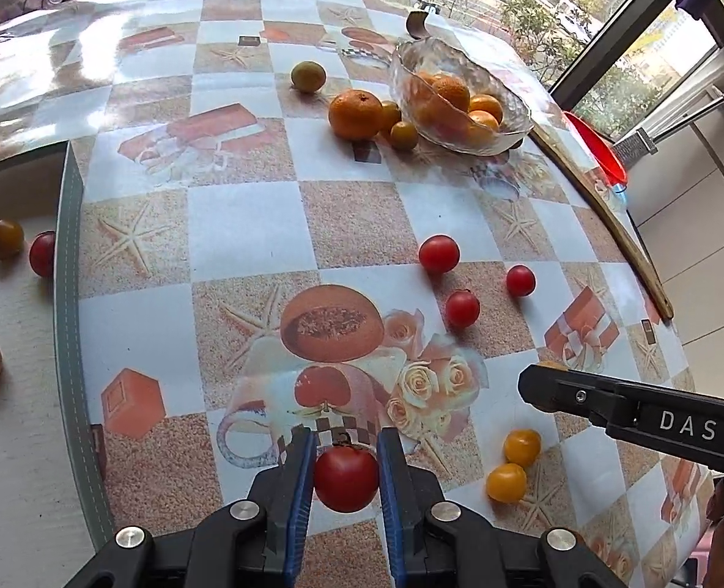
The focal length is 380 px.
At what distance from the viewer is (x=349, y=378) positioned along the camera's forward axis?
178 mm

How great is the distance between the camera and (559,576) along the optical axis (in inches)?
1.91

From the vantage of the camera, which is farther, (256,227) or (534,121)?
(534,121)

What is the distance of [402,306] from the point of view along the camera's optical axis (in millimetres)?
206

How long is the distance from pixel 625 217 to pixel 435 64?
10.88 inches

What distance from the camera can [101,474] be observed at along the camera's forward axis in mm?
121

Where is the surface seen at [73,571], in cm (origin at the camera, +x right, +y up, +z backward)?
(-12.4, -11.4, -9.1)

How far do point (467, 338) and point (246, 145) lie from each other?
18.3cm

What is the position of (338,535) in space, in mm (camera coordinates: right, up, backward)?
(-10, -107, -143)

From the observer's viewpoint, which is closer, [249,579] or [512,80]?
[249,579]

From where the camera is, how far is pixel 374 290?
8.07 inches

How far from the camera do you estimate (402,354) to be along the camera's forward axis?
0.636 feet

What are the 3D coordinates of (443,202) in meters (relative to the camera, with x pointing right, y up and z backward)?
(0.057, 0.065, -0.256)

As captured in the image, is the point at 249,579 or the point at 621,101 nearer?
the point at 249,579

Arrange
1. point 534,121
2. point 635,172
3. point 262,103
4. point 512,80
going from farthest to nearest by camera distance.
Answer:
point 635,172 > point 512,80 > point 534,121 > point 262,103

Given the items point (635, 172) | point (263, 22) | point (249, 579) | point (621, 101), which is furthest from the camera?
point (621, 101)

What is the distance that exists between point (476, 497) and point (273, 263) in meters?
0.164

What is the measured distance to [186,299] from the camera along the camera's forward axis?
0.554ft

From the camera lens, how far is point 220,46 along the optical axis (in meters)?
0.272

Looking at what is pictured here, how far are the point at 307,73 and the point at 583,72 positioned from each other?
4.653 ft

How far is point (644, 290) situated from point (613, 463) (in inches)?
8.00

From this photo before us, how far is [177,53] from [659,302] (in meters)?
0.521

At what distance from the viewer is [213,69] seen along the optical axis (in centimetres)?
25.2
